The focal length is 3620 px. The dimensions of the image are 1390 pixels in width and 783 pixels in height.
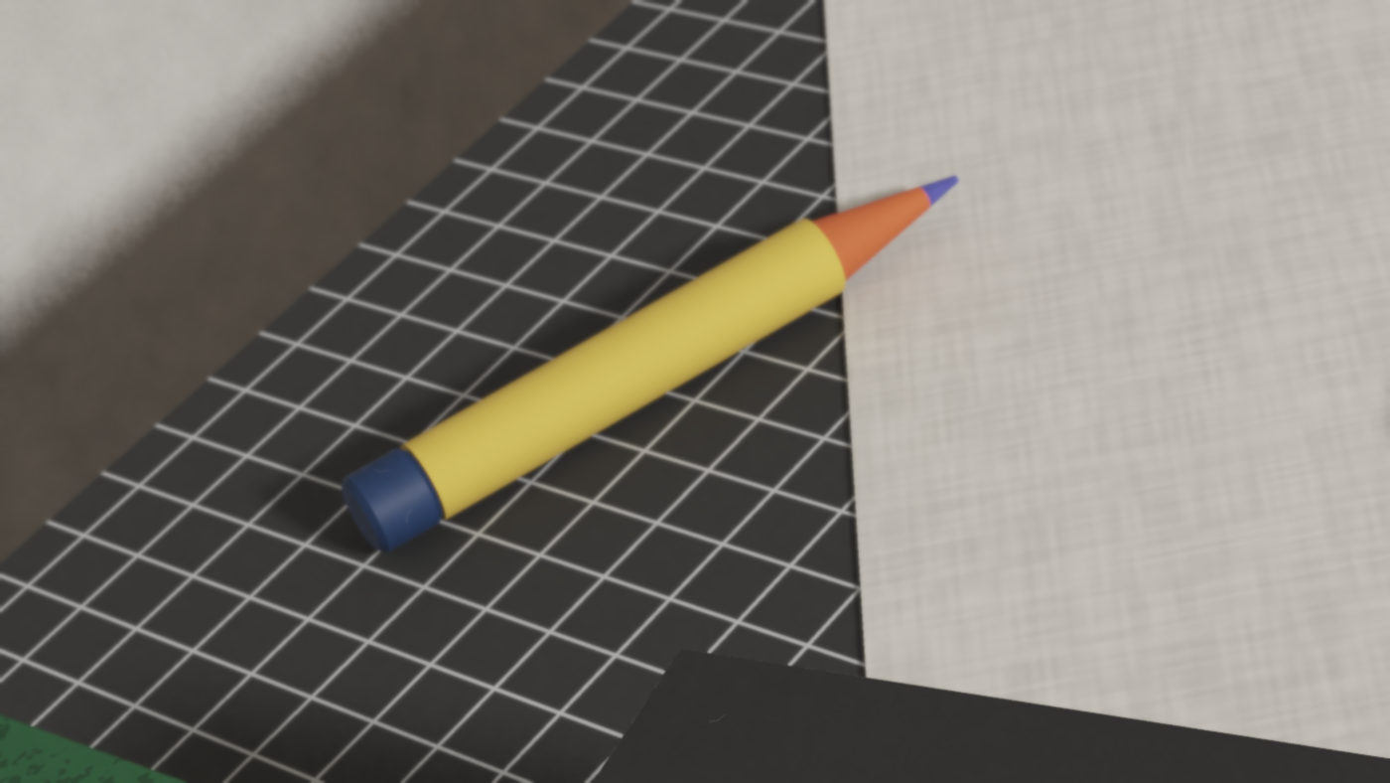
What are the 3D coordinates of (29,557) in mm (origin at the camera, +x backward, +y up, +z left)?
(-560, -26, 103)

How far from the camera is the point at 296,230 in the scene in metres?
0.835

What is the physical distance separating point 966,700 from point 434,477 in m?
0.159

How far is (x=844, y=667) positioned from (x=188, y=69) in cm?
35.0

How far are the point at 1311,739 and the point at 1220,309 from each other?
0.093m

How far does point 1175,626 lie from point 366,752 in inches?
4.47

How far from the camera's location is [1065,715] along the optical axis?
38.2cm

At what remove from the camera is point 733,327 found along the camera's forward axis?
1.790 ft

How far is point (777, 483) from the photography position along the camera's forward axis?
20.76 inches

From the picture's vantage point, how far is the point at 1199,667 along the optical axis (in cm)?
47.3

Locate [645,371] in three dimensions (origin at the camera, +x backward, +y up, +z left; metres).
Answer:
(-0.541, 0.003, 0.007)

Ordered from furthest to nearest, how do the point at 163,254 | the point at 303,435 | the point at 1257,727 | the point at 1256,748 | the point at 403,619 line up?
the point at 163,254, the point at 303,435, the point at 403,619, the point at 1257,727, the point at 1256,748

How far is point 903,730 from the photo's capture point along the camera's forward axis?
0.387 metres

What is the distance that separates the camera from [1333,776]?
1.199 feet

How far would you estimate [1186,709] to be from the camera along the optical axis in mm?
468

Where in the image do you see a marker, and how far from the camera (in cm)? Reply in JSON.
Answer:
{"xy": [623, 369], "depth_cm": 54.0}

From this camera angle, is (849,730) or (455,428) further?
(455,428)

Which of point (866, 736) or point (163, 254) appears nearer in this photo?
point (866, 736)
